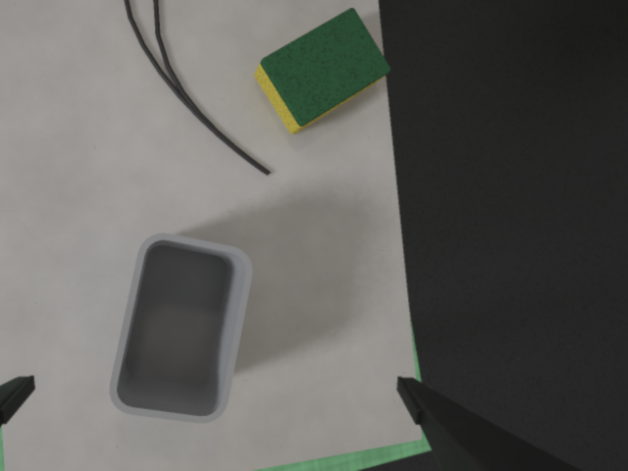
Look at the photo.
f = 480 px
Would you need to slide right to line up with the sponge?
(A) No
(B) Yes
(B)
The bin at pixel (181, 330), left of the hand or right of it?
(A) left
(B) right
(A)
fingertips to point (51, 84), full move in tool frame pls
(A) right 14.7 cm, down 9.9 cm, forward 27.3 cm
(B) right 14.7 cm, up 9.9 cm, forward 27.3 cm
(C) left 14.7 cm, up 9.9 cm, forward 27.3 cm
(D) left 14.7 cm, down 9.9 cm, forward 27.3 cm
(C)
Quick one: lateral offset from the jaws to point (152, 284)?
(A) right 6.9 cm
(B) left 6.9 cm
(B)
What's the remaining forward stroke to the sponge?
(A) 28.8 cm
(B) 17.7 cm
(A)
what depth is the bin at
(A) 16.9 cm
(B) 25.4 cm
(C) 38.2 cm
(D) 57.4 cm
(C)
Along the line the hand is pointing, how far ahead of the fingertips does point (152, 284) lie?
(A) 9.1 cm
(B) 24.2 cm
(C) 5.6 cm
(D) 14.8 cm
(B)
